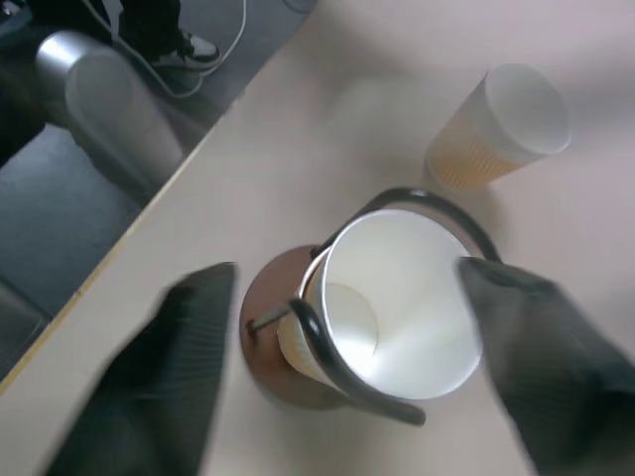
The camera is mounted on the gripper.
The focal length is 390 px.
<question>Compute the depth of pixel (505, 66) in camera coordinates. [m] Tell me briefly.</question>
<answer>Roughly 0.259 m.</answer>
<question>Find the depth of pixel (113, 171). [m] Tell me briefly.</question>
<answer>Roughly 0.428 m.</answer>
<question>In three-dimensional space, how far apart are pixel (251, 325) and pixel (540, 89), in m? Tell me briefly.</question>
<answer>About 0.248 m.</answer>
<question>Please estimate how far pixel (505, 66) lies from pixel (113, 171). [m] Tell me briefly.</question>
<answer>Approximately 0.389 m.</answer>
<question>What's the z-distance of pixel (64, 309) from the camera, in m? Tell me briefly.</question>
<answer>Maybe 0.220 m.</answer>
